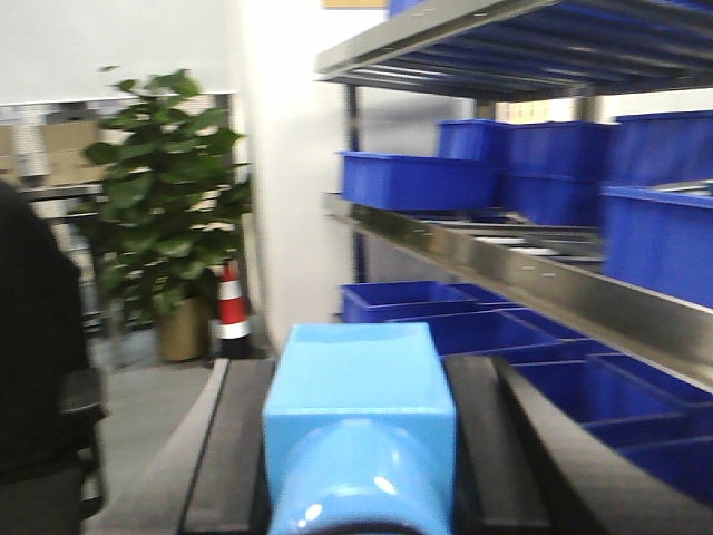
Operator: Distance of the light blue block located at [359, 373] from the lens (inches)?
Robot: about 3.8 inches
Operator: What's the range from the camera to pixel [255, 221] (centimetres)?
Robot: about 290.0 centimetres
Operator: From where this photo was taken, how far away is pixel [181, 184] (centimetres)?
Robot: about 271.1 centimetres
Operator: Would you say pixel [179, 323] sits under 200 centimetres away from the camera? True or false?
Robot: false
